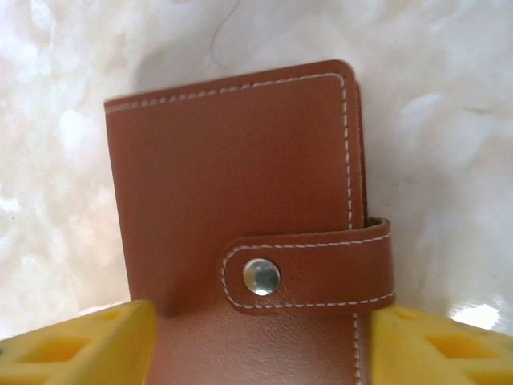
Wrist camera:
Question: Along the gripper's forward direction, how far do the fingertips have left to the brown card holder near (x=239, y=172)?
A: 8 cm B: 4 cm C: 1 cm D: 2 cm
Answer: C

Question: Is the brown card holder near (x=239, y=172) on the gripper's line, within 2 cm?
A: Yes B: No
Answer: B

